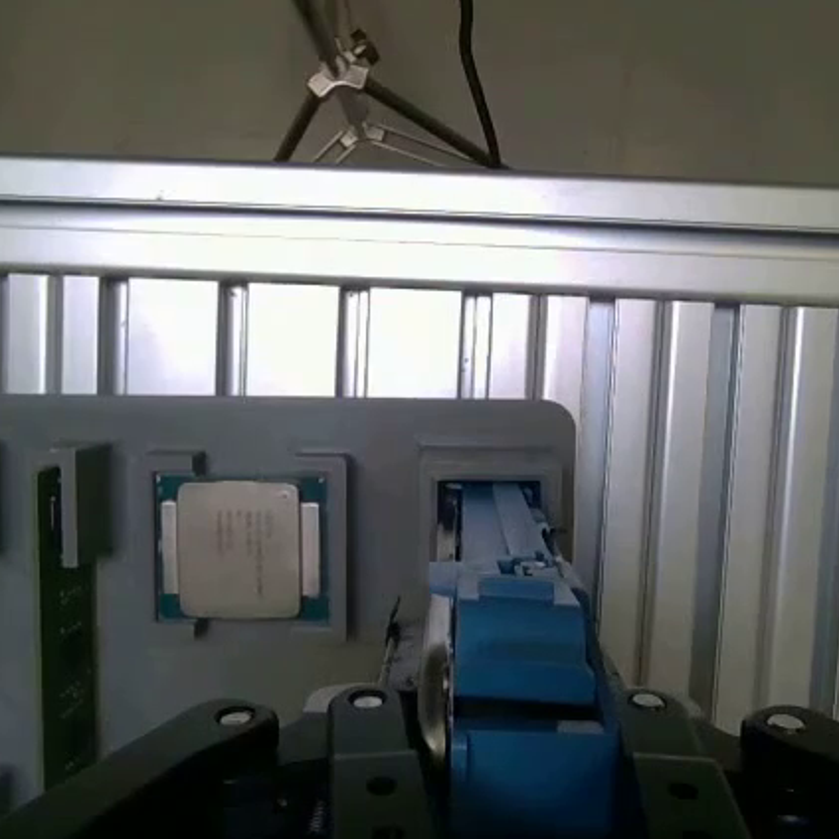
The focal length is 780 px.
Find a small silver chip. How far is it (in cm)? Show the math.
Location: (238, 547)
Endpoints: (239, 481), (239, 618)
Apparent size = 618 - 481 = 137 px
Physical size ≈ 4.2 cm
Distance from the camera = focal length * physical size / apparent size = 780 * 4.2 / 137 = 23.9 cm
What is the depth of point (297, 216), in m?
0.251
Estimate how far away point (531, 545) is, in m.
0.151
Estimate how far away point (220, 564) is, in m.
0.234
